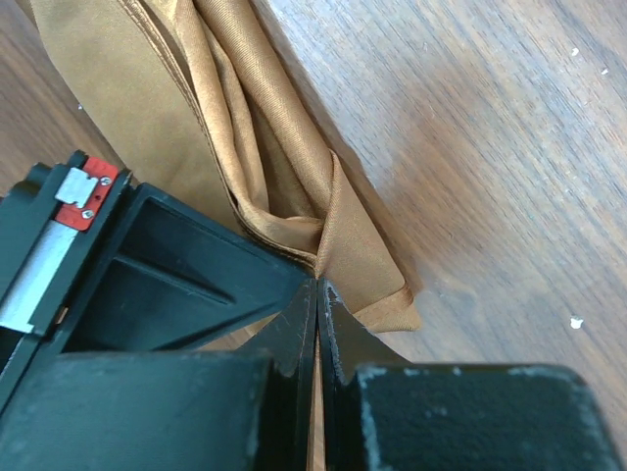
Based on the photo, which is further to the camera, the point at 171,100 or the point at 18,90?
the point at 18,90

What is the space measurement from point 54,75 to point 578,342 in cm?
27.8

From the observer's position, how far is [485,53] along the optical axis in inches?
5.40

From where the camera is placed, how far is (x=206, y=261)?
0.457 ft

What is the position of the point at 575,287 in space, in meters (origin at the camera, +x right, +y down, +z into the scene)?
(0.104, 0.018, 0.155)

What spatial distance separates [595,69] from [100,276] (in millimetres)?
173

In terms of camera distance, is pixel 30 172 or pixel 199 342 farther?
pixel 199 342

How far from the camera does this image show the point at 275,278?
6.04 inches

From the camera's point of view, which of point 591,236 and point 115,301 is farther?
point 591,236

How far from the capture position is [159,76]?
16.6 cm

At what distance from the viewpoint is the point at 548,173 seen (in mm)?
144

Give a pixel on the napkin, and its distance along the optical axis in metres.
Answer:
(245,118), 0.155 metres

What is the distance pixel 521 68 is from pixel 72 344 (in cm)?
17.7

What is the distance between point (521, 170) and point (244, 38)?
0.390ft

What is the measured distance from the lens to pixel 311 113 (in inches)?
6.39

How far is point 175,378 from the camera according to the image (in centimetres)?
3.3

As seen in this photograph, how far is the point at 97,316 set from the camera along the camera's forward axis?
12.3 cm

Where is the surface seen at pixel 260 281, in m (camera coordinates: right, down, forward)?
(-0.024, 0.015, 0.150)
